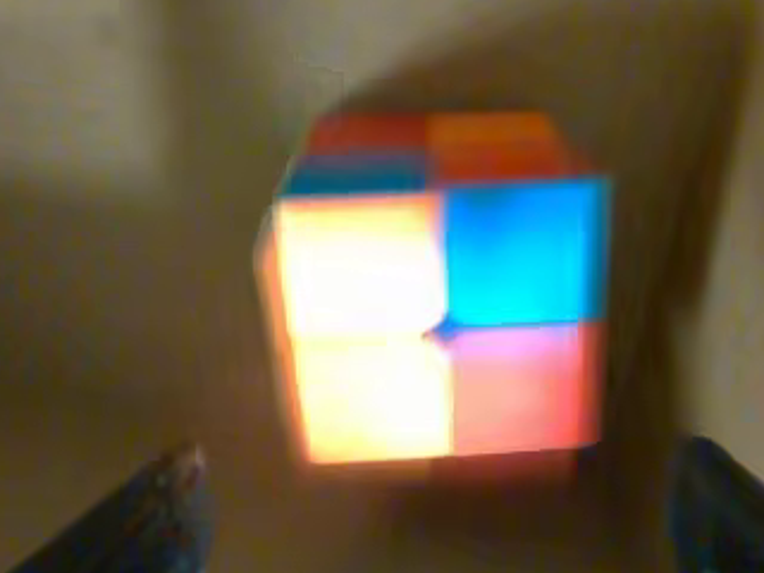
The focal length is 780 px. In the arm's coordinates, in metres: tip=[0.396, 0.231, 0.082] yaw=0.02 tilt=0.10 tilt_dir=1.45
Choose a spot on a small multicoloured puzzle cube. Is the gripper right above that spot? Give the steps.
Small multicoloured puzzle cube: at (433, 239)
Where the gripper would land: (415, 347)
Offset right in the image ~ 0.003 m
Offset up in the image ~ 0.020 m
Image right, in the arm's axes = (cos(yaw), sin(yaw)) = (cos(0.02), sin(0.02)) = (1.000, 0.020)
Image up, in the arm's axes = (-sin(yaw), cos(yaw)) = (-0.020, 1.000)
Move = offset right * image right + offset up * image up = 0.003 * (1.000, 0.020) + 0.020 * (-0.020, 1.000) = (0.003, 0.020) m
New position = tip + move = (0.396, 0.231) + (0.003, 0.020) = (0.399, 0.251) m
Length of the move = sqrt(0.003**2 + 0.020**2) = 0.02022 m
Lined up (within 0.02 m)? 0.02022 >= 0.02, so no
